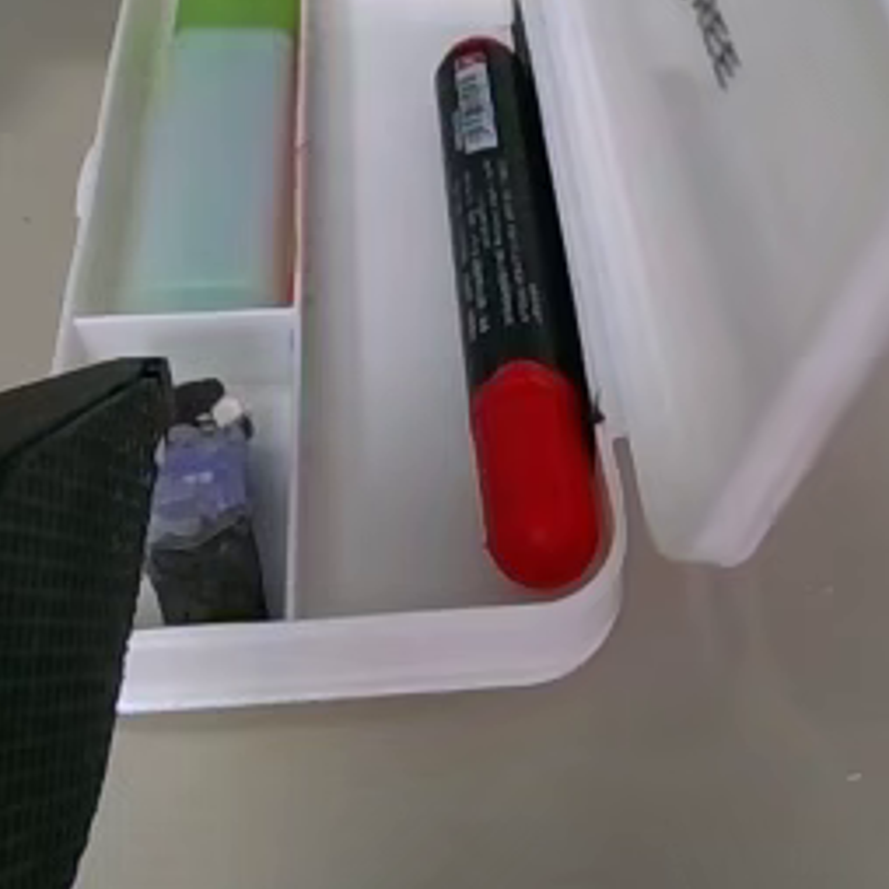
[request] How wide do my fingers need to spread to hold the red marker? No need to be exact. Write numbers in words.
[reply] Two centimetres.
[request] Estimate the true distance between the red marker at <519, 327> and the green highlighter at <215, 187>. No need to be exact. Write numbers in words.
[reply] Seven centimetres.
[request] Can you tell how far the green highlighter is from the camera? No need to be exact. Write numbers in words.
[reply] Twenty-six centimetres.
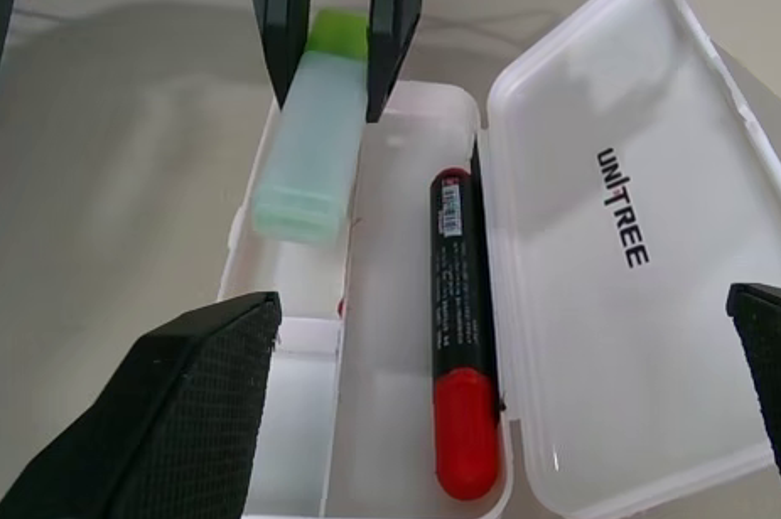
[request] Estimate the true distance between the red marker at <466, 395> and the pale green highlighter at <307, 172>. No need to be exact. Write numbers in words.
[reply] Eight centimetres.
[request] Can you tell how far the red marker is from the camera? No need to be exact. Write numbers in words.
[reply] Twenty-one centimetres.
